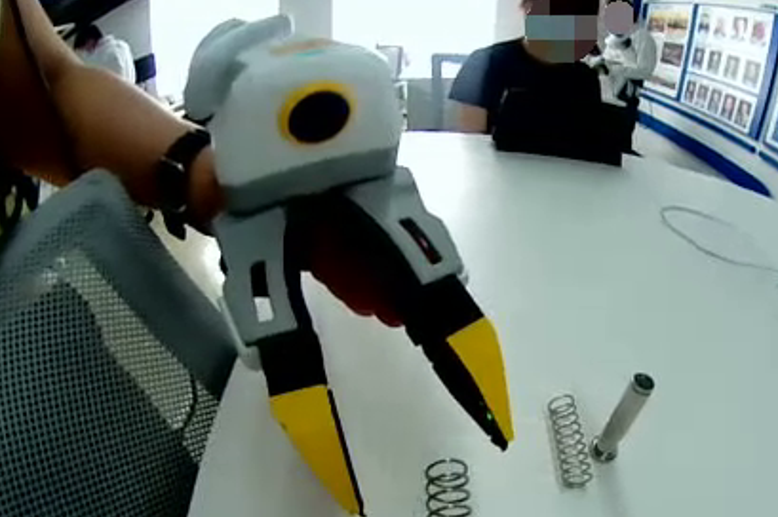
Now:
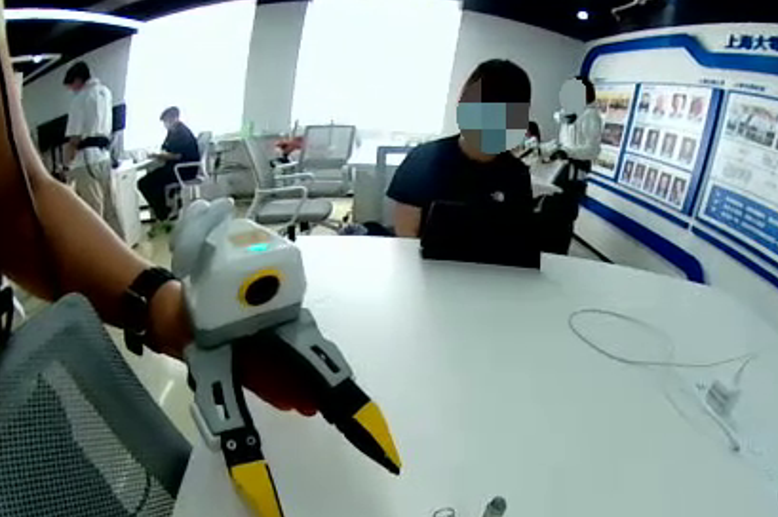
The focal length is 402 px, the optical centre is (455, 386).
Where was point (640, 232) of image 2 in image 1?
[705, 153]
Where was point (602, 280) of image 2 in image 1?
[689, 181]
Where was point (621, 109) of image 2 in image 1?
[679, 28]
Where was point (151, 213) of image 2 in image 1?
hidden
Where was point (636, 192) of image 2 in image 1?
[699, 113]
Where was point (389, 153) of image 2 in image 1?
[444, 61]
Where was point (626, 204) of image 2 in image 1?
[690, 124]
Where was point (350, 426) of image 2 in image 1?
moved
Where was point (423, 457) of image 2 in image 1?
[527, 338]
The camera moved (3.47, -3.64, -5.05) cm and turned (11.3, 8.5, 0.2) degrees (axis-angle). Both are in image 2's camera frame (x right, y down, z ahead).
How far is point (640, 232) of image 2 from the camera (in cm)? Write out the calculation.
Match in image 1: (705, 153)
Lens distortion: too large to triangulate
Depth: about 301.0 cm
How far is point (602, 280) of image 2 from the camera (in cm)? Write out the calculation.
Match in image 1: (689, 181)
Lens distortion: too large to triangulate
Depth: about 77.0 cm
